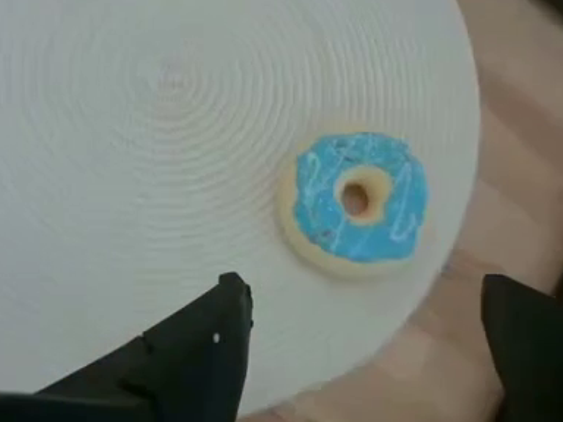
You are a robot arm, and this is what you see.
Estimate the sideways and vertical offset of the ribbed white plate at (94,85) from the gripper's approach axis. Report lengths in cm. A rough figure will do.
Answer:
The gripper should go 13 centimetres to the left and 3 centimetres up.
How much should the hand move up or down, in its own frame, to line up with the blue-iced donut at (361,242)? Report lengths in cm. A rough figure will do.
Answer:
In the gripper's frame, the vertical correction needed to align with the blue-iced donut at (361,242) is 5 centimetres down.
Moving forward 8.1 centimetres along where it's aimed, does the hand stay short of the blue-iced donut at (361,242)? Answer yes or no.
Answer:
Yes
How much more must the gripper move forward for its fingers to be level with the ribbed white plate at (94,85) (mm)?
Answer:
Still 159 millimetres.
